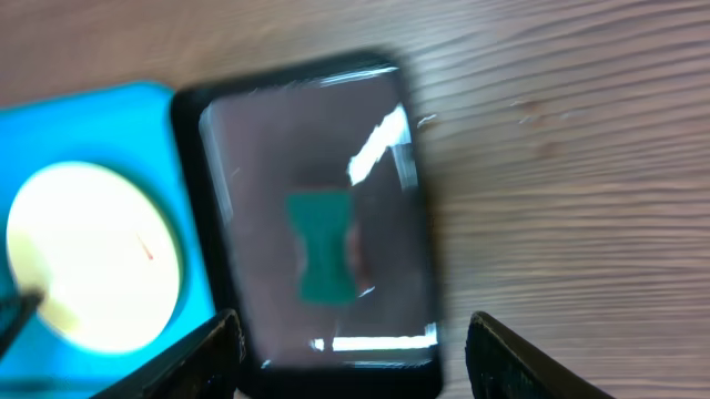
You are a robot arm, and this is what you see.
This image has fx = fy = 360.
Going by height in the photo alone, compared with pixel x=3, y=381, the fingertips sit higher.
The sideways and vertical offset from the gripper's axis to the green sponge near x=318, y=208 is 29 mm left and 64 mm down.
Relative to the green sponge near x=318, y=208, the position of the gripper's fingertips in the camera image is lower.
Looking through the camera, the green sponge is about 304 mm away.
